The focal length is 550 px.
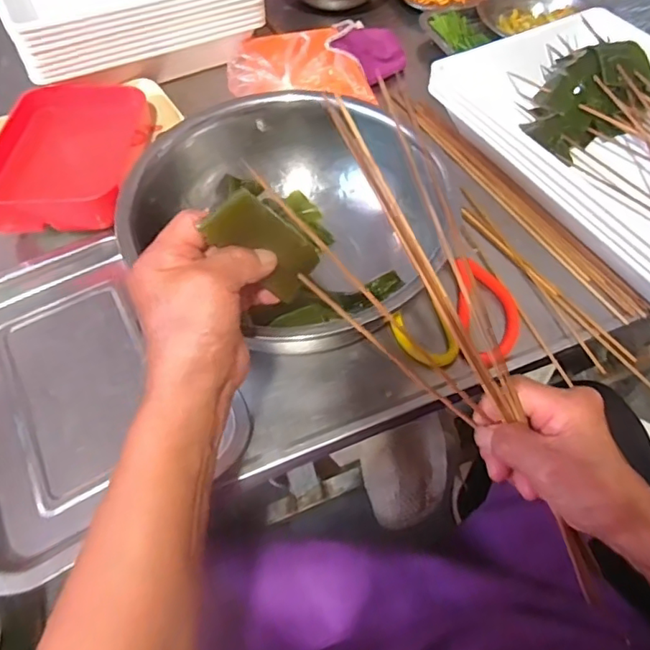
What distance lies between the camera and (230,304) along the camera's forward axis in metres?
0.295

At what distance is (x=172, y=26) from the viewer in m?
0.595

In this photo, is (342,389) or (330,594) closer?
(342,389)

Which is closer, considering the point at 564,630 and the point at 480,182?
the point at 564,630

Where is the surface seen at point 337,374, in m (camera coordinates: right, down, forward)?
(0.014, 0.036, 0.443)

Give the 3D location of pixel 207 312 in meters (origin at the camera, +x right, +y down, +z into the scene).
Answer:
(-0.058, -0.009, 0.289)

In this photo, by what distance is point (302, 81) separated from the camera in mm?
611

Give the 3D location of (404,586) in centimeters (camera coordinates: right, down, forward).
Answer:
(7.4, 22.3, 50.6)

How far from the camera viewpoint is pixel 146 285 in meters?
0.299

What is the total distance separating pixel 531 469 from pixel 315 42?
550mm

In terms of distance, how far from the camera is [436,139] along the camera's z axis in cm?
57.6

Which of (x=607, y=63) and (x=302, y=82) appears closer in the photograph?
(x=607, y=63)

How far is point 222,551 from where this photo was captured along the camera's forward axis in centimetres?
48.5

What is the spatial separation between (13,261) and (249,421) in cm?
29.6

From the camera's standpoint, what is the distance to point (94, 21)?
558 mm

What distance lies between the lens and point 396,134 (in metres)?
0.483

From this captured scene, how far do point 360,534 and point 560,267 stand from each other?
0.518 metres

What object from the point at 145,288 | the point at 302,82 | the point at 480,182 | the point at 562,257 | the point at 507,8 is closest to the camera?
the point at 145,288

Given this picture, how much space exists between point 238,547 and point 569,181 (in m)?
0.460

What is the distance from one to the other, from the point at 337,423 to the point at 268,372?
0.076 meters

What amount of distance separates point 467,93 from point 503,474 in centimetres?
42.7

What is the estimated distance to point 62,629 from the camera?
271mm

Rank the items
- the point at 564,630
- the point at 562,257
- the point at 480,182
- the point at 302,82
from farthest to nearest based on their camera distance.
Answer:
the point at 302,82 > the point at 480,182 > the point at 562,257 > the point at 564,630
